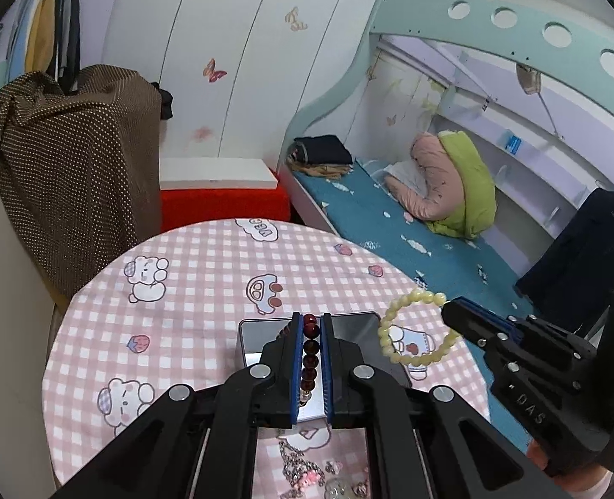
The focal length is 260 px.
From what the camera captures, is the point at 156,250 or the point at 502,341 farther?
the point at 156,250

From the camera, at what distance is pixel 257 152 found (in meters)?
1.449

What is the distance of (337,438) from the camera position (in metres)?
0.205

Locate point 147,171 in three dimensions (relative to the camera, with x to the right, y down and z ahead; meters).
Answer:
(-0.571, -0.282, 0.776)

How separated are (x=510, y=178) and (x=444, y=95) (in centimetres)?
84.7

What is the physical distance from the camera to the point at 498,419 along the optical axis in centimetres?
49.5

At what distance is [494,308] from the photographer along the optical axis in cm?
93.3

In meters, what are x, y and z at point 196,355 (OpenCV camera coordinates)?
(-0.114, 0.108, 0.235)

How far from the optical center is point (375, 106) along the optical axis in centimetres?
149.9

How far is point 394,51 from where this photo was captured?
3.996ft

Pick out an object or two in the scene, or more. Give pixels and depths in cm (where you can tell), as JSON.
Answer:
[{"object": "pink-checked round tabletop", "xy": [192, 279], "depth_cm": 30.9}, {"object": "red bracelet", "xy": [310, 356]}]

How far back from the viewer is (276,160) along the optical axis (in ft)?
5.029

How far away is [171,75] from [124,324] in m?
1.265

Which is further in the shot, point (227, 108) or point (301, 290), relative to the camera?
point (227, 108)

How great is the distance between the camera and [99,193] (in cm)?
50.1

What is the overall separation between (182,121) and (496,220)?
1.995m

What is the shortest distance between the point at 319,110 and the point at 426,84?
885 mm

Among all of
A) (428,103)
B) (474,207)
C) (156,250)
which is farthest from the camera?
(428,103)
